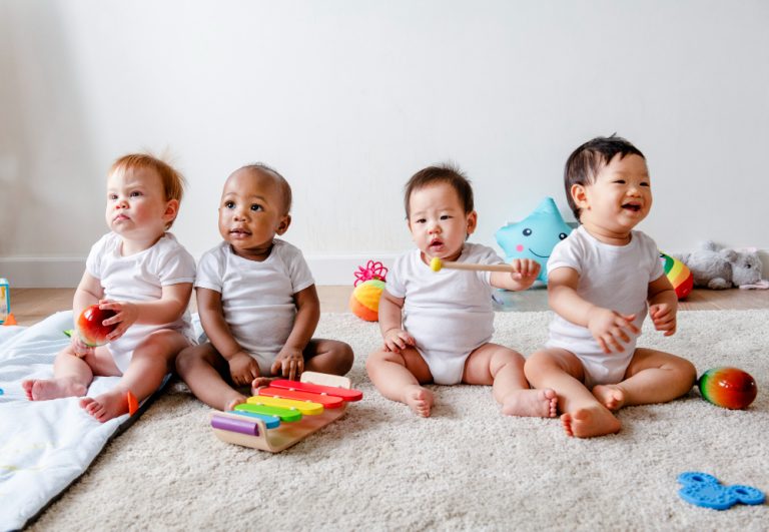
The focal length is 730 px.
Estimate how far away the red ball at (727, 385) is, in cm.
123.6
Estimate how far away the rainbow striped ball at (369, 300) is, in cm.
199.3
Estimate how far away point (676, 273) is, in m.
2.23
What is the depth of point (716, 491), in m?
0.93
